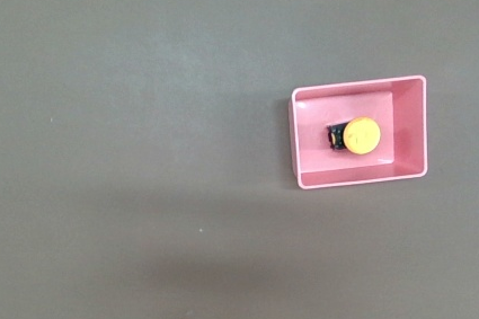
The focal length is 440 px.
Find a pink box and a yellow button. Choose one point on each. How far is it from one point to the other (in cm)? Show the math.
Pink box: pixel (395, 102), depth ≈ 52.9 cm
Yellow button: pixel (362, 133), depth ≈ 46.3 cm
Difference across the image ≈ 8.1 cm
Depth difference = 52.9 - 46.3 = 6.6 cm
Straight-line distance = √(difference across the image² + depth difference²) = √(8.1² + 6.6²) = 10.4 cm
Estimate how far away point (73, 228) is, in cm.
56.3
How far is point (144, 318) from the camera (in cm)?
58.9
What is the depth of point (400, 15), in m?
0.515
